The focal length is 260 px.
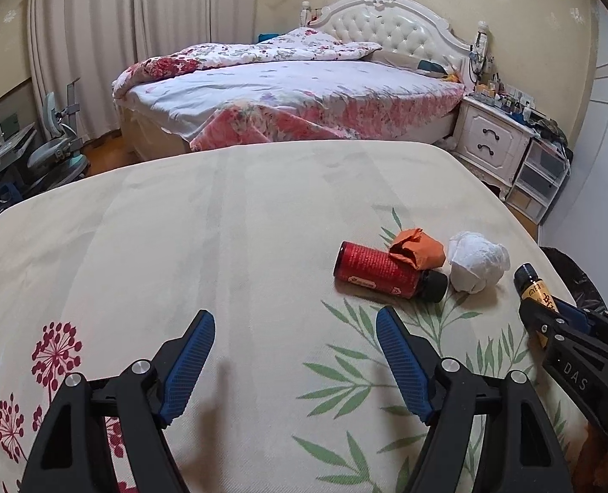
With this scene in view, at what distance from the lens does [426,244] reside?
15.0cm

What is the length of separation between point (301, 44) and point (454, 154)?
1549 mm

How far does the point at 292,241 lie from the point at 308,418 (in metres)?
0.12

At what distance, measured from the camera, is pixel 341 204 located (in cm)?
22.1

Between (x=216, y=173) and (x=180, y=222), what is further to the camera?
(x=216, y=173)

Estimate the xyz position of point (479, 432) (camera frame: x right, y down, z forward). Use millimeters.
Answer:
(98, 102, 91)

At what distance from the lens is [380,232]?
0.650 feet

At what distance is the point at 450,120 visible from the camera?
1.32 metres

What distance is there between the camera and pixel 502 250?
14.7 centimetres

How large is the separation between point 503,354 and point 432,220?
12.9cm

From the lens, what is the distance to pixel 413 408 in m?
0.07

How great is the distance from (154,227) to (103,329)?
3.79 inches

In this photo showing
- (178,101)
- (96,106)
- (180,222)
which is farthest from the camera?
(96,106)

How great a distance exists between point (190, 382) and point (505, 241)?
270mm

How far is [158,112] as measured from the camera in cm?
62.1

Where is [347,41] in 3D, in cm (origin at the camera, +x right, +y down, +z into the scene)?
(42.3, -191.1, 186.4)

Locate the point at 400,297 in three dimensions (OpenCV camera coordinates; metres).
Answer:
(0.061, 0.033, 0.157)

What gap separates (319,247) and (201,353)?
0.11m

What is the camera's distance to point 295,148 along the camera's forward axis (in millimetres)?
290

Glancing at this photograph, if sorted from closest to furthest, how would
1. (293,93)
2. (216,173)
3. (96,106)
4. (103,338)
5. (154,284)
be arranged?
(103,338) → (154,284) → (216,173) → (293,93) → (96,106)

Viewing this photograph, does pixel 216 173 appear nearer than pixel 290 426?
No

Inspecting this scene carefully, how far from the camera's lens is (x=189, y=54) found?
4.195 feet

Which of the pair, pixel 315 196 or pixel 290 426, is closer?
pixel 290 426
